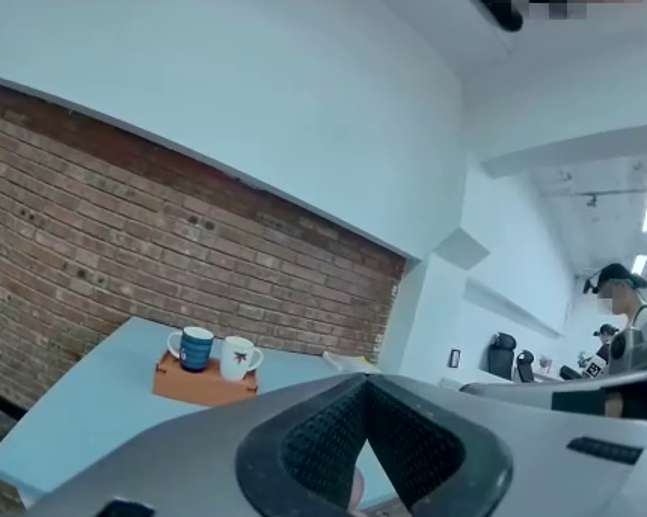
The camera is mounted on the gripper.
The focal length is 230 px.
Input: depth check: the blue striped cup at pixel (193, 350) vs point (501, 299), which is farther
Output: point (501, 299)
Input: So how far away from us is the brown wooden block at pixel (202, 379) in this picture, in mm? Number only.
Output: 465
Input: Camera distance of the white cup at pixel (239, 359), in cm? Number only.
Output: 50.7
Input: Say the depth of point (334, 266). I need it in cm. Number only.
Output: 112.9
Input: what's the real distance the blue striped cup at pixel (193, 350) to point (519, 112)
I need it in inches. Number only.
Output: 73.1
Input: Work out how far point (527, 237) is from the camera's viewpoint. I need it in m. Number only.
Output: 1.853
